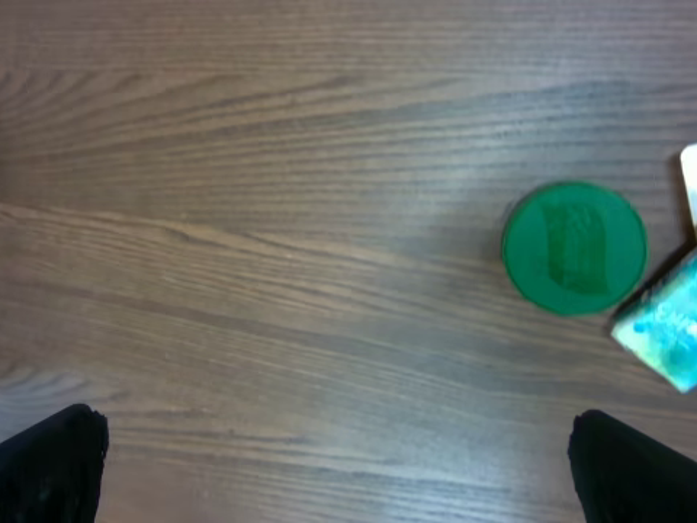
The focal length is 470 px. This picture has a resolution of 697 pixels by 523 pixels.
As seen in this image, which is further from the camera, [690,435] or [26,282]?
[26,282]

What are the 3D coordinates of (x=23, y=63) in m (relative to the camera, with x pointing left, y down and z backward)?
(0.290, -0.177, -0.416)

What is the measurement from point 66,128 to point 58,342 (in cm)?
20.1

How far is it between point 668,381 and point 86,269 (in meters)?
0.47

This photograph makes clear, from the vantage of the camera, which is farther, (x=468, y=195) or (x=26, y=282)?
(x=26, y=282)

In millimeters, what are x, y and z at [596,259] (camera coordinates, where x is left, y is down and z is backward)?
(-118, -1, -224)

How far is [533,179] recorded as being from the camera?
0.30 meters

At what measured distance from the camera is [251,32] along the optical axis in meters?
0.35

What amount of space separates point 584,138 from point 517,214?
0.10 meters

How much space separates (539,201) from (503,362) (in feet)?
0.46

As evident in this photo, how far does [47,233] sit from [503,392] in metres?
0.42

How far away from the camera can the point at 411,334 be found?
1.127ft

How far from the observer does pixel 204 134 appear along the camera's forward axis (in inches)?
14.64

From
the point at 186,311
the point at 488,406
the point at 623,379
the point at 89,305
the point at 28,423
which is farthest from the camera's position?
the point at 28,423

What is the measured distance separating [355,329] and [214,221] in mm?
142

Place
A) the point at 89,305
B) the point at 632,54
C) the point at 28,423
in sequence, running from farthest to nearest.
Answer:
the point at 28,423, the point at 89,305, the point at 632,54

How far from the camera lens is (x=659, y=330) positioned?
0.27m

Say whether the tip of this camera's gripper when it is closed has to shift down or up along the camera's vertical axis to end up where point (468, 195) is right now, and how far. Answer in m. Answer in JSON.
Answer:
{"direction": "up", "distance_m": 0.079}

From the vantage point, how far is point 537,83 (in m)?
0.30

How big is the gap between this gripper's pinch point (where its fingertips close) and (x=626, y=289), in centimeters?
18.5

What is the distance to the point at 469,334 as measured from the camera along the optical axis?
0.33m

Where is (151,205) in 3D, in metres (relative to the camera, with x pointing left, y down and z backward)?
(0.166, -0.047, -0.396)

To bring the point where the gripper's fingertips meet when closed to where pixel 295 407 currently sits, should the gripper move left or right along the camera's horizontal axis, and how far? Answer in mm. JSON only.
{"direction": "left", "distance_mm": 42}

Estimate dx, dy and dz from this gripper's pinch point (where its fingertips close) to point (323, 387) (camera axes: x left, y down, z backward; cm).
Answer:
(2.0, 6.4, -27.6)

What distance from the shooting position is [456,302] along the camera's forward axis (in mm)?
330

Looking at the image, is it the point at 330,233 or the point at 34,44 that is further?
the point at 34,44

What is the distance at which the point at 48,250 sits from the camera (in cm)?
43.7
